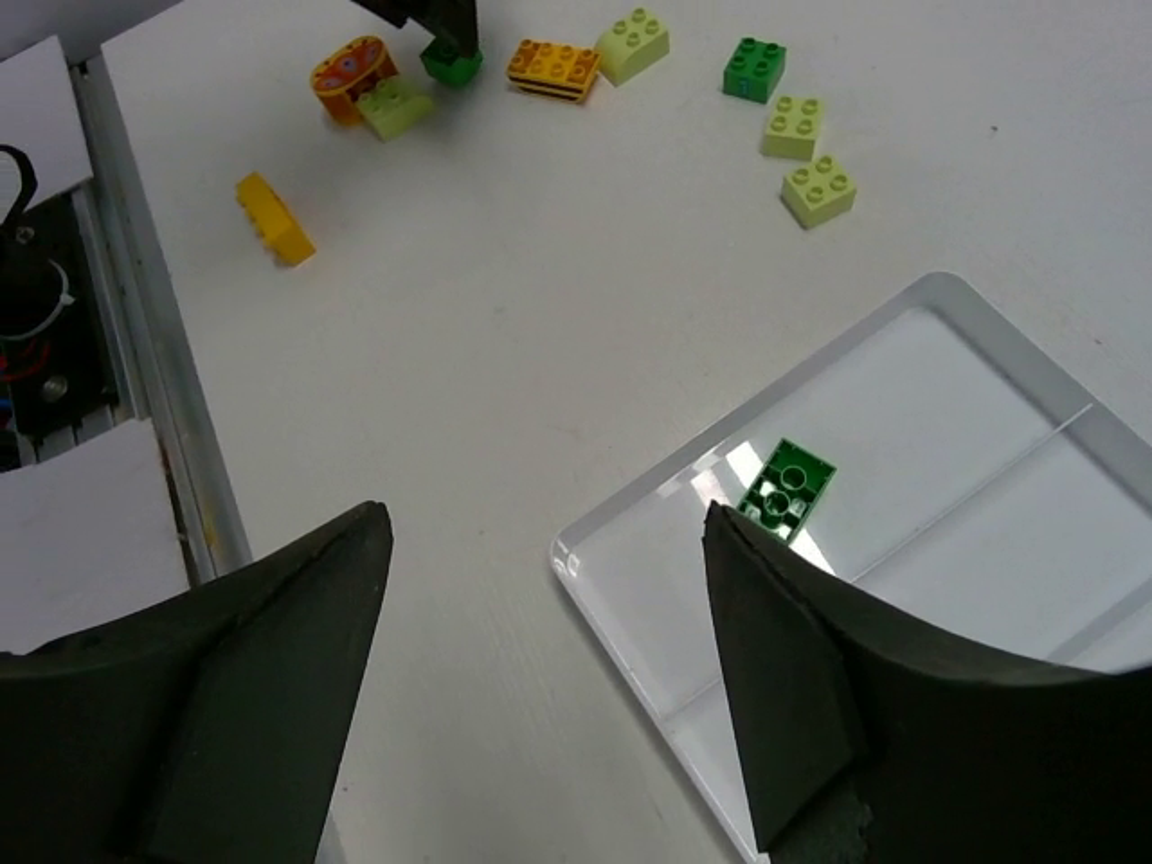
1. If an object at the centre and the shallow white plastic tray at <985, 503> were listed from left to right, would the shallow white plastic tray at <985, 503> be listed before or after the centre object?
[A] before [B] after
[B]
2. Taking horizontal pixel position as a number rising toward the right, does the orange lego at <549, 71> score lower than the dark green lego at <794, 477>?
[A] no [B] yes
[B]
